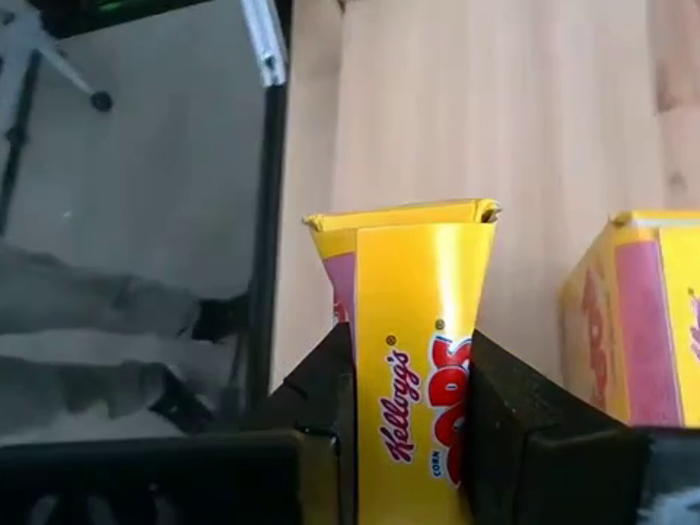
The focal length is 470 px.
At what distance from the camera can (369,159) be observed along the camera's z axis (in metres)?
0.32

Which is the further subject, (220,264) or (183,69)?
(183,69)

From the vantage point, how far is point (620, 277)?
14.0 cm

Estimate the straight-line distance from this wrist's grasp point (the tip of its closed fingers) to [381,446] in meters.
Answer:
0.03

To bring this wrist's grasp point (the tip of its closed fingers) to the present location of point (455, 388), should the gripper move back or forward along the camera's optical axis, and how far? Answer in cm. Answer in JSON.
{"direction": "back", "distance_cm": 2.5}

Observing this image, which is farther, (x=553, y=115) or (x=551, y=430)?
(x=553, y=115)

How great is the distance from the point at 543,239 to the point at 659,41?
0.18m

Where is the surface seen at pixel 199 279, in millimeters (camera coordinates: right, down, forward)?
(-438, 49, 1390)

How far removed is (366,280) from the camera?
86 millimetres

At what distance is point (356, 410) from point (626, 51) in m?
0.30

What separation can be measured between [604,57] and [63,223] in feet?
5.69

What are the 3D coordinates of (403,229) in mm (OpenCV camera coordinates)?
(10, -6, 85)

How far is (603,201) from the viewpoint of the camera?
0.880ft

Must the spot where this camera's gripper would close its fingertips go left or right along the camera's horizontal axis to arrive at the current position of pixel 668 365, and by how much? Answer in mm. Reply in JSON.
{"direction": "right", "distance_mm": 74}

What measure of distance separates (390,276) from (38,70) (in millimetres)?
2254

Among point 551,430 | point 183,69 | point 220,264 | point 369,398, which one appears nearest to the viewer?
point 551,430

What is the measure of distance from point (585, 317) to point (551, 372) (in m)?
0.08

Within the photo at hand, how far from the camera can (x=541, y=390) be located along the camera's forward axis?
7.1cm

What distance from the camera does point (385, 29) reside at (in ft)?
1.12

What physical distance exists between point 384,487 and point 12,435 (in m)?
0.94

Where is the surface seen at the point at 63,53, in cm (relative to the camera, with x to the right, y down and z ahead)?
(-109.7, -80.1, 183.1)

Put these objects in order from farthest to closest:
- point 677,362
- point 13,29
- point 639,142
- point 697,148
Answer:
point 13,29
point 697,148
point 639,142
point 677,362

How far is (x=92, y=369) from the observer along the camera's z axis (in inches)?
41.10

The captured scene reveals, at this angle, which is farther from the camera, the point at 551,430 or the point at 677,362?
the point at 677,362

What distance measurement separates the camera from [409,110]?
321 mm

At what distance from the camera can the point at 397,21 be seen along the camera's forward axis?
339 mm

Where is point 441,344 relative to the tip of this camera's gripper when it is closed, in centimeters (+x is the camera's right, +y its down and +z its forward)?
(0.3, -0.4, -2.5)
